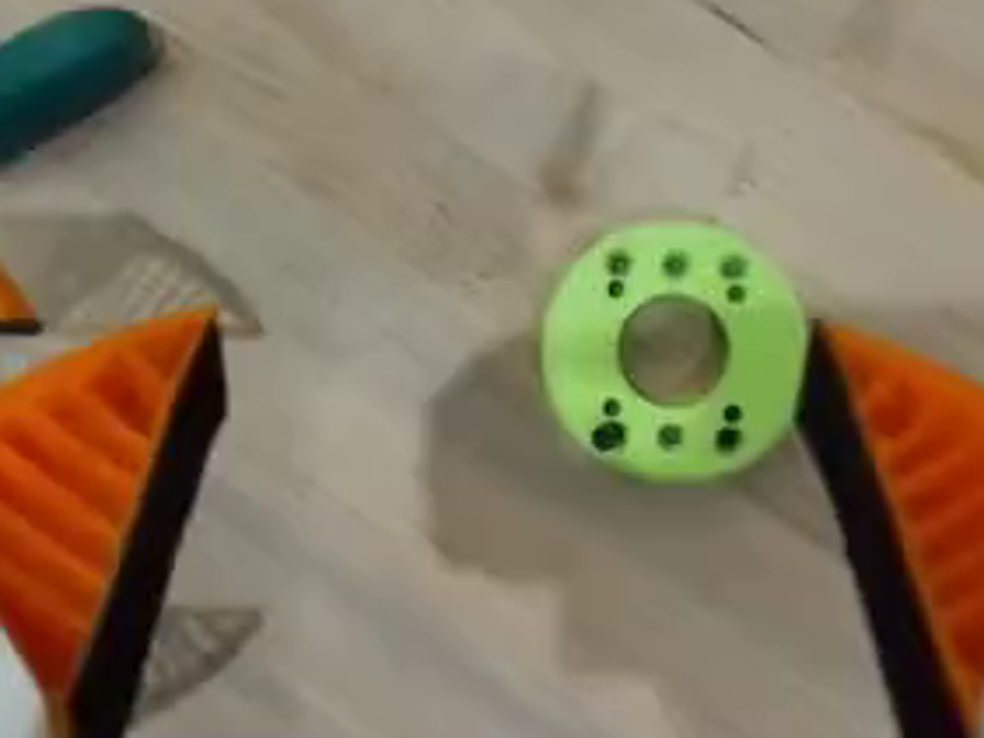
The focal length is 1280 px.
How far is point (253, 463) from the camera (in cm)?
44.8
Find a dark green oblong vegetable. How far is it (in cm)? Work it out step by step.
Pixel: (47, 82)
Opposite edges: (11, 39), (65, 129)
Apparent size = sqrt((65 - 11)**2 + (129 - 39)**2) = 105 px
Actual size ~ 3.3 cm
Distance = focal length * actual size / apparent size = 1280 * 3.3 / 105 = 40.2 cm
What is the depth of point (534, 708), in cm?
44.2
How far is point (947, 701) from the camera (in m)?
0.105
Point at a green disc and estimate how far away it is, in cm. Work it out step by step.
Pixel: (667, 358)
Opposite edges: (674, 225), (674, 480)
Apparent size = 480 - 225 = 255 px
Actual size ~ 8.4 cm
Distance = focal length * actual size / apparent size = 1280 * 8.4 / 255 = 42.2 cm
